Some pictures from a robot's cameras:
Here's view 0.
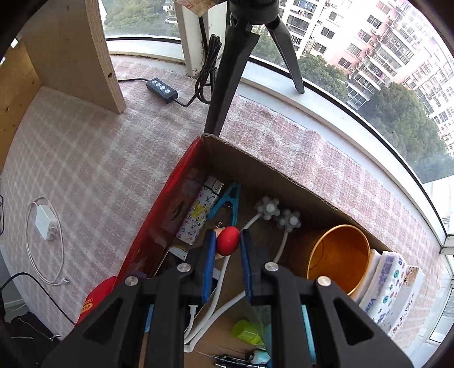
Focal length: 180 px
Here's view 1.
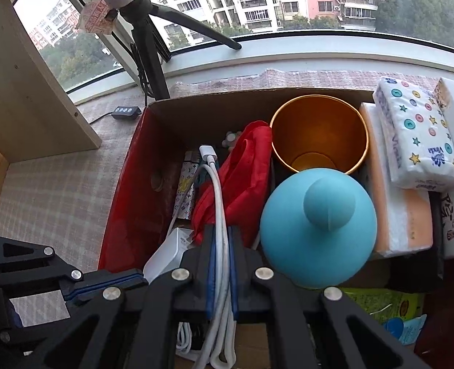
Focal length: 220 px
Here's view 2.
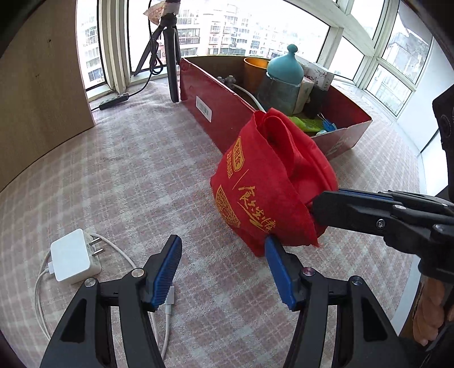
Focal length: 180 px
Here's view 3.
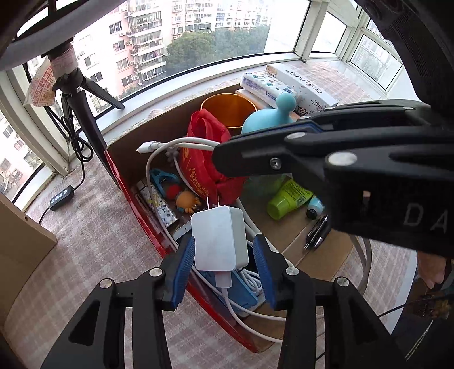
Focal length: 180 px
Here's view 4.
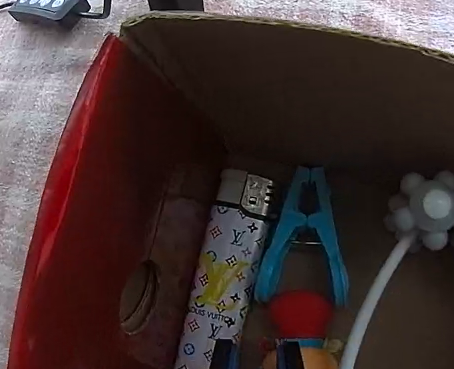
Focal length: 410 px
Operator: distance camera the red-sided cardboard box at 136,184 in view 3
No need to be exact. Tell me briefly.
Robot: I'd estimate 22 cm.
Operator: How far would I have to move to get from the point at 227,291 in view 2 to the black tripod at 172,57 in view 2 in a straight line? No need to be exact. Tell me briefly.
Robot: My estimate is 35 cm.
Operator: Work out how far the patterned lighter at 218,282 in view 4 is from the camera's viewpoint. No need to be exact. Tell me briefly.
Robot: About 14 cm from the camera.
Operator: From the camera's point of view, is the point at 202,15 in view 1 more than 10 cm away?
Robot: Yep
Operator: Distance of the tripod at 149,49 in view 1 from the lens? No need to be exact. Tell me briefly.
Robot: About 18 cm from the camera.
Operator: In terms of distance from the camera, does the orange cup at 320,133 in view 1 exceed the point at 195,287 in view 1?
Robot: Yep
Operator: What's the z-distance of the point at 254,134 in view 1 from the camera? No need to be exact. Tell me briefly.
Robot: About 13 cm.
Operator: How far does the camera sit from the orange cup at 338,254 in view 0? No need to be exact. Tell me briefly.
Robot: Its depth is about 15 cm.
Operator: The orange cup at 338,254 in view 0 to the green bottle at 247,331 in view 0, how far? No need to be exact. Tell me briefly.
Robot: 13 cm or so.
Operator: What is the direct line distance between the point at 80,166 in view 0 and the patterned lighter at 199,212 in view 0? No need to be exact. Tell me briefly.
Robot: Around 21 cm.
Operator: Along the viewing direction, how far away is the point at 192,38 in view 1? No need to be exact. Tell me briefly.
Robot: Around 30 cm.
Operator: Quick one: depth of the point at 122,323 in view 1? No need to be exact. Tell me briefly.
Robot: Somewhere near 6 cm.
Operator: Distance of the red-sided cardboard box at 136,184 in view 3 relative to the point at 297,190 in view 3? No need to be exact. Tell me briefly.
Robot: About 22 cm, straight-line.
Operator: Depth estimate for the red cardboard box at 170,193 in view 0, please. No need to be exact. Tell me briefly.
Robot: It's 12 cm away.
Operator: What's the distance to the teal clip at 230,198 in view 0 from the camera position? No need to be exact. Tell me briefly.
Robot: About 19 cm.
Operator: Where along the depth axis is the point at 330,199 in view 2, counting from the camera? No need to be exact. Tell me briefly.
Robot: Maybe 8 cm.
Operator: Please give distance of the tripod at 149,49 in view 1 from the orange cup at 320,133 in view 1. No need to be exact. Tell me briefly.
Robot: That's roughly 18 cm.
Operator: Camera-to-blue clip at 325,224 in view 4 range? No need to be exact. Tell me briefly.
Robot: I'd estimate 13 cm.
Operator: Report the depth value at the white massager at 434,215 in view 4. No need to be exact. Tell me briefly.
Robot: Maybe 10 cm.
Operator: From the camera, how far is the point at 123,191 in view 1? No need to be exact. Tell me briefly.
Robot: About 17 cm from the camera.
